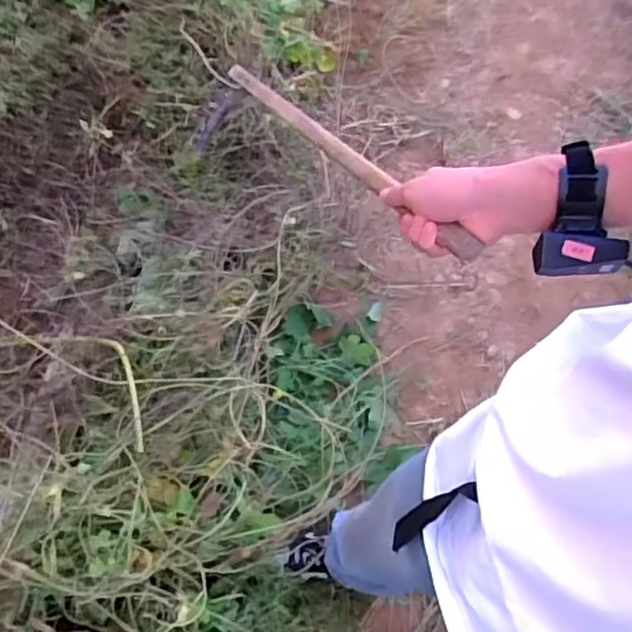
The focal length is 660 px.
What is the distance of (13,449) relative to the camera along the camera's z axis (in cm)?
100.0

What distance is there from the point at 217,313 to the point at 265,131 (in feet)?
1.412

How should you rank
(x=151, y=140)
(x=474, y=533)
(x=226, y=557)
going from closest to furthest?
(x=474, y=533)
(x=226, y=557)
(x=151, y=140)

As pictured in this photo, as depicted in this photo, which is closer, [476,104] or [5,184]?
[5,184]

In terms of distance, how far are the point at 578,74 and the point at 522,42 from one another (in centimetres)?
20.5

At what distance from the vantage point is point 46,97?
1652mm

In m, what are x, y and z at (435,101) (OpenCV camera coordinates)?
(0.351, -0.630, 1.938)

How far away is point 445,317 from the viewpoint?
5.324 ft

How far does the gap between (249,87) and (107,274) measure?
59.0 cm

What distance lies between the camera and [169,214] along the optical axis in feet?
4.793

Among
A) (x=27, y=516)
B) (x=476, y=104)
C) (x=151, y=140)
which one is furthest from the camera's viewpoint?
(x=476, y=104)

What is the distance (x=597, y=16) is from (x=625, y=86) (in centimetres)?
29.7

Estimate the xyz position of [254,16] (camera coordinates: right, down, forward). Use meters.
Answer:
(-0.157, -0.760, 1.678)

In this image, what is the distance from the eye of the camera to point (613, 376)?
0.380 m

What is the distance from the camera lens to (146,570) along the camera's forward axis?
1.061 metres

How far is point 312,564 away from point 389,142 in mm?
1146

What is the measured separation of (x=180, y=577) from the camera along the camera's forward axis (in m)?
1.117

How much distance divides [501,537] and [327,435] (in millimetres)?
976

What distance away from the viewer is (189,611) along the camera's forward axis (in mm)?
1061

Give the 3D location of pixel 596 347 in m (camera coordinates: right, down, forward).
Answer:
(0.230, 0.026, 0.543)

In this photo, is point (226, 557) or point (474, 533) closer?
point (474, 533)

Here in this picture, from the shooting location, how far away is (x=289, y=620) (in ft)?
3.815

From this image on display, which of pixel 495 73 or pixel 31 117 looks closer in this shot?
pixel 31 117
